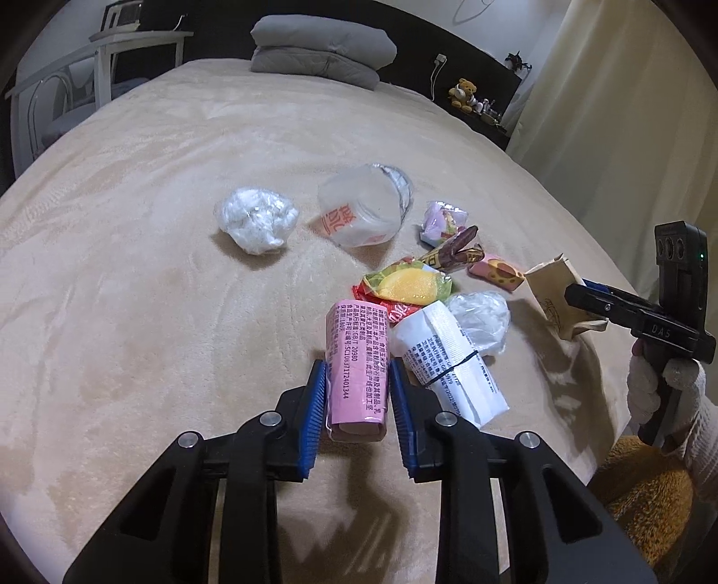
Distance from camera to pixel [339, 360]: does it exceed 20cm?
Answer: No.
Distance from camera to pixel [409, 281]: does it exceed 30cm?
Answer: No.
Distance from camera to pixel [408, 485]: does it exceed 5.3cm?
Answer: Yes.
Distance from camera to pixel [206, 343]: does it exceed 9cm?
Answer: Yes.
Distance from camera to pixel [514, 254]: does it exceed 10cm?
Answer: Yes.
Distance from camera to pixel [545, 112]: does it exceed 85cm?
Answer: Yes.
